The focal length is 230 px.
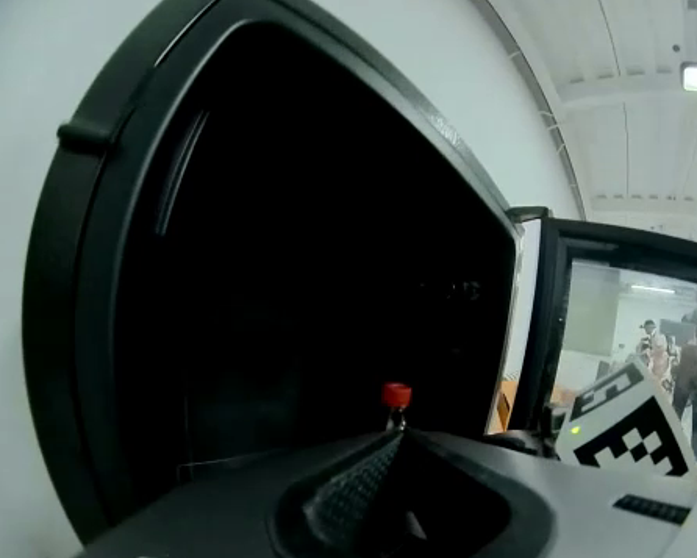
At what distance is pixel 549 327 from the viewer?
0.663 feet

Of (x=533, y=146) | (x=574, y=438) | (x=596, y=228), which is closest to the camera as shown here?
(x=574, y=438)

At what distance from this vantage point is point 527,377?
0.672 feet

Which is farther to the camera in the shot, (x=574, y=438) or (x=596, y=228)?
(x=596, y=228)

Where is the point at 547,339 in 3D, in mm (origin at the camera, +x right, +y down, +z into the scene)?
(223, 63, 201)

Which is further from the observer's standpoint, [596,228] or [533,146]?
[533,146]

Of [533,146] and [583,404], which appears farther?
[533,146]

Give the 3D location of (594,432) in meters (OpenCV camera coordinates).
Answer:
(0.118, 0.073, 0.061)

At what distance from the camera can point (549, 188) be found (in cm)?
145.8

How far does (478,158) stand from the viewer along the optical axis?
85.8 centimetres

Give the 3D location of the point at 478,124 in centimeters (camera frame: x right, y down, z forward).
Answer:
(52.9, -70.4, 85.9)

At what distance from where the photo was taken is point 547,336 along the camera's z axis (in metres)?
0.201

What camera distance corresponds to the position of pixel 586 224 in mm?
193

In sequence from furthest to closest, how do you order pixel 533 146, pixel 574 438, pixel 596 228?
pixel 533 146 > pixel 596 228 > pixel 574 438

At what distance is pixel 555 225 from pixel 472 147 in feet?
2.684

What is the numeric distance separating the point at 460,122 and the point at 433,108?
0.870 metres

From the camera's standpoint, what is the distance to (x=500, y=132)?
98.0 centimetres

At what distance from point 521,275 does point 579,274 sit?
7.6cm

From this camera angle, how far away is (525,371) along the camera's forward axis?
20.8 cm

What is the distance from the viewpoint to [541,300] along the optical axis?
210 millimetres

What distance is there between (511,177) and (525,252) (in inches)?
44.64

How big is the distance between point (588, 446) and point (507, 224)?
0.239m

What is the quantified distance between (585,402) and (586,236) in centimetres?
20.9
